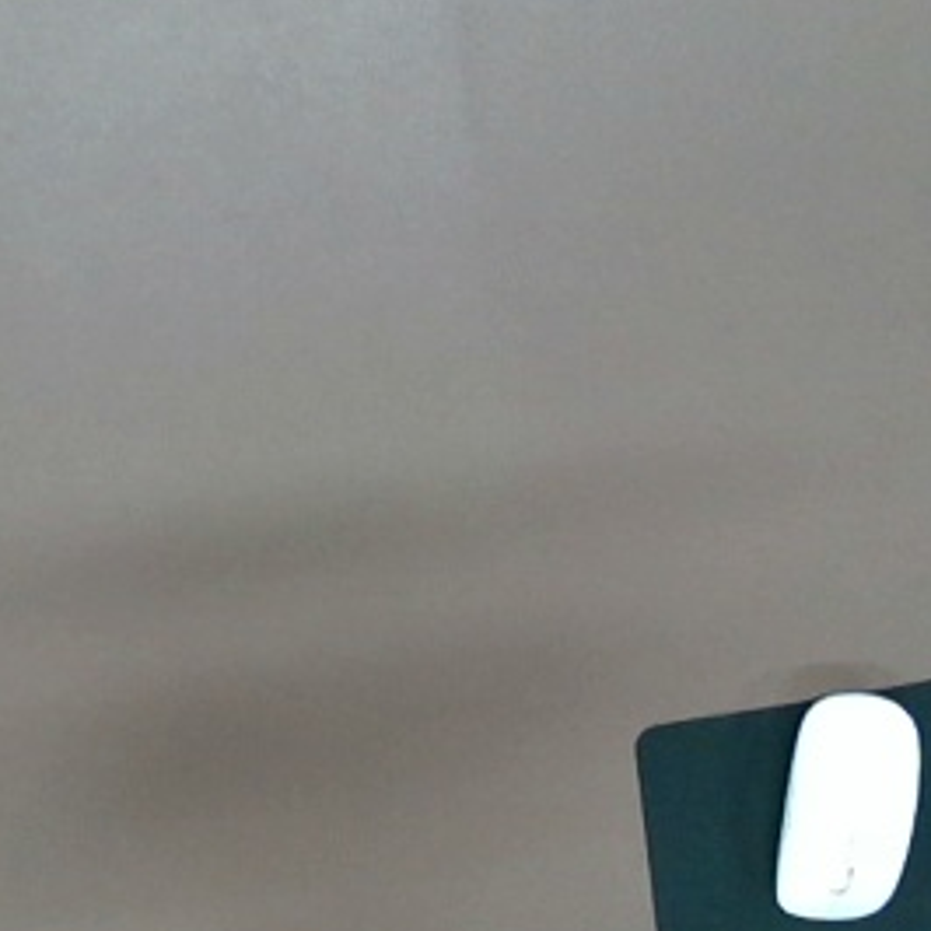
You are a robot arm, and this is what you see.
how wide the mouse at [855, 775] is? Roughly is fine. 0.06 m.
